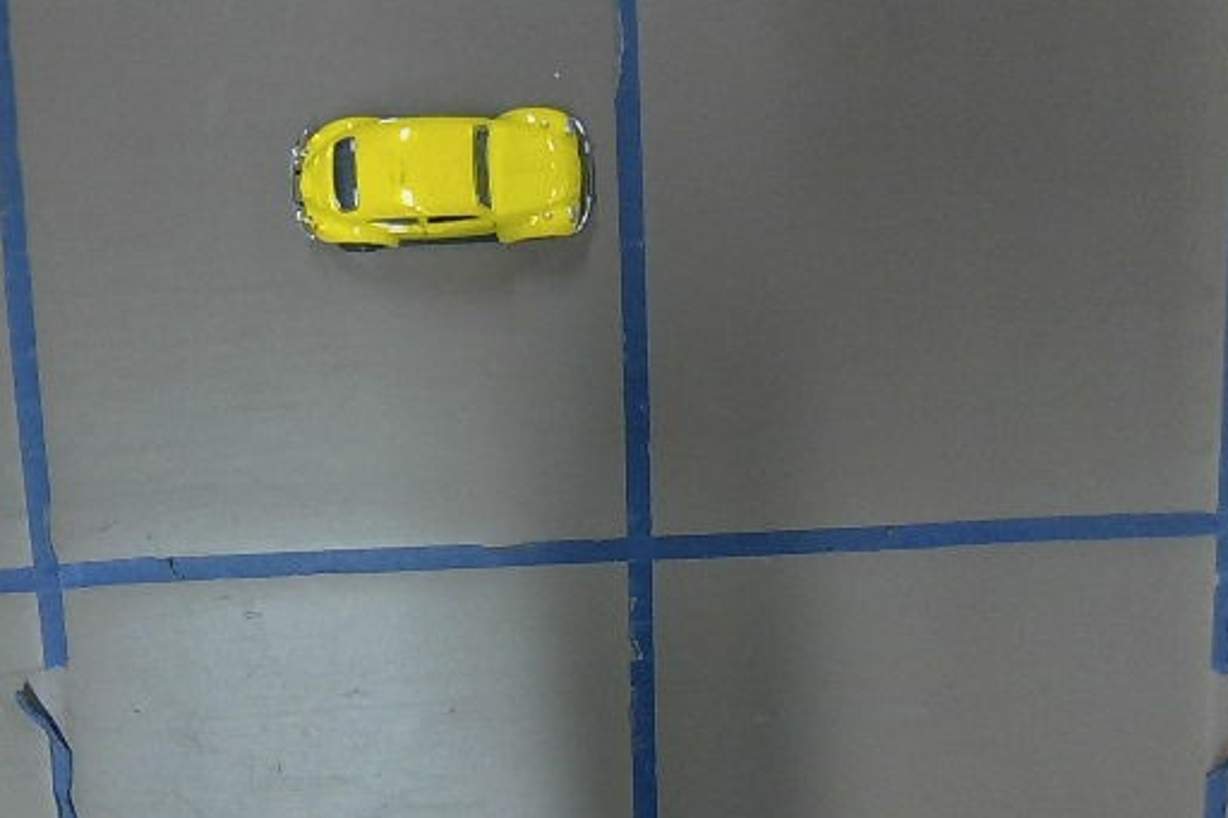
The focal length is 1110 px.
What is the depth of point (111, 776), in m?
0.465
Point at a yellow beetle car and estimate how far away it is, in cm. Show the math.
Position in the image: (382, 183)
Opposite edges: (293, 188), (590, 171)
Size in the image = √((590 - 293)² + (188 - 171)²) = 297 px
True size ≈ 11.4 cm
Distance = focal length · true size / size in the image = 1110 · 11.4 / 297 = 42.6 cm
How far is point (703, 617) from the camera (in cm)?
45.8
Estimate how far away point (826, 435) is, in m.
0.449
